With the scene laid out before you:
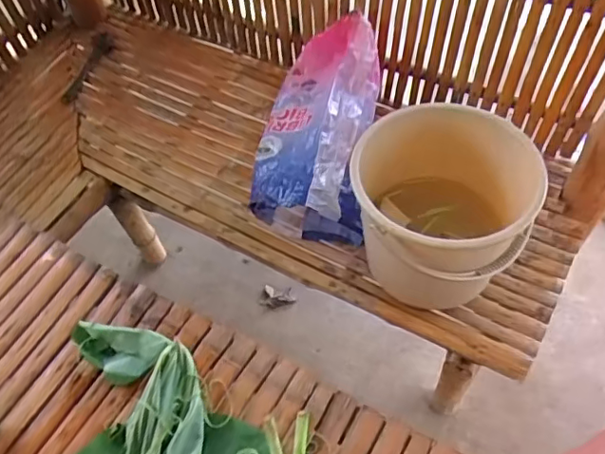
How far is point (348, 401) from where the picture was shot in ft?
2.184

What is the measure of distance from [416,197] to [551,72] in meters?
0.371

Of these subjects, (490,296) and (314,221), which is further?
(314,221)

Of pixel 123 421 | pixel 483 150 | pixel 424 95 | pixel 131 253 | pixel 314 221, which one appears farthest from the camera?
pixel 131 253

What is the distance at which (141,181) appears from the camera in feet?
4.333

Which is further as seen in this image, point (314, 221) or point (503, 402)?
point (503, 402)

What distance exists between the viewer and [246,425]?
0.655 meters

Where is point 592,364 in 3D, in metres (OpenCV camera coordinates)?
(0.757, 0.359, 1.482)

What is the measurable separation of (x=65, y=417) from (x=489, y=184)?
32.34 inches

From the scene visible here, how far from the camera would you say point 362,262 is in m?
1.169

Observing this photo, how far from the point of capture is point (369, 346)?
5.017 feet

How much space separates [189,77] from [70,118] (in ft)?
1.058

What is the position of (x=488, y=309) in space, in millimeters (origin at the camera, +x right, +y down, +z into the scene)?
(361, 159, 1100)

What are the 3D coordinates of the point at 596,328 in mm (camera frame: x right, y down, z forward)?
(789, 271, 1520)

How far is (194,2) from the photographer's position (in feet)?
4.912

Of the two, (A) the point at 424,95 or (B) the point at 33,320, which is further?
(A) the point at 424,95

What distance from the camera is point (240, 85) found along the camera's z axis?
4.943 feet

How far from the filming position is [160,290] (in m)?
1.696

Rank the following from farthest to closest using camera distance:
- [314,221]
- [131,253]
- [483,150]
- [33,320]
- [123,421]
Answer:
[131,253] → [314,221] → [483,150] → [33,320] → [123,421]

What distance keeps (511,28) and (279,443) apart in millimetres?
935

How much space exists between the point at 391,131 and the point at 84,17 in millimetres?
1059

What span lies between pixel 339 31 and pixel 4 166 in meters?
0.868

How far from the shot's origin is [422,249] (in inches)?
34.78
